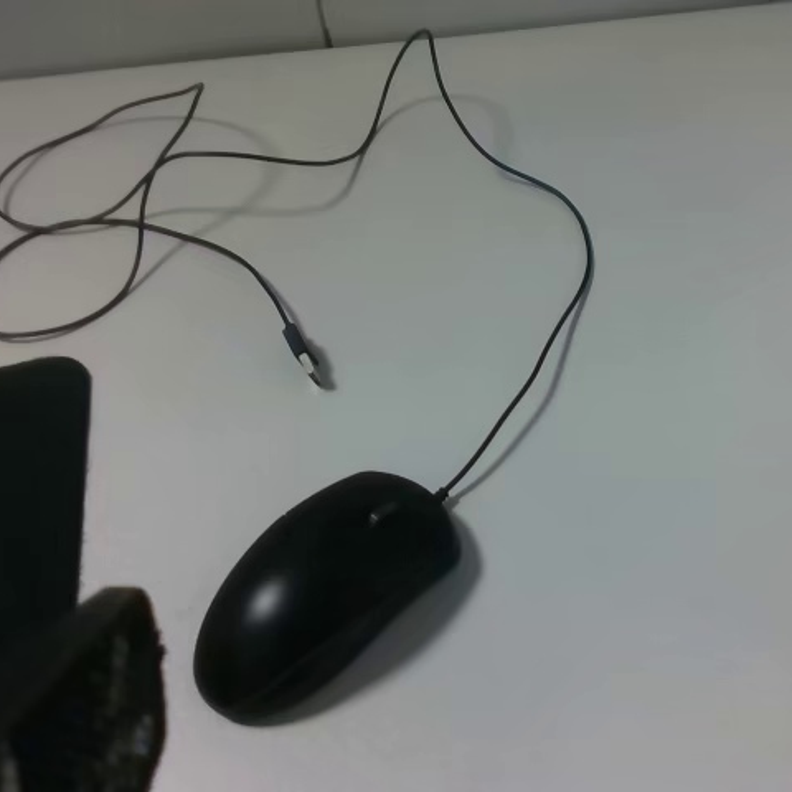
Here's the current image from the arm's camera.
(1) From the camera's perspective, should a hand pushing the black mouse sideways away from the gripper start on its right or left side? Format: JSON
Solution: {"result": "right"}
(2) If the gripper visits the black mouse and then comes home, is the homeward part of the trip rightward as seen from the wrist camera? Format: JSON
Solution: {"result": "yes"}
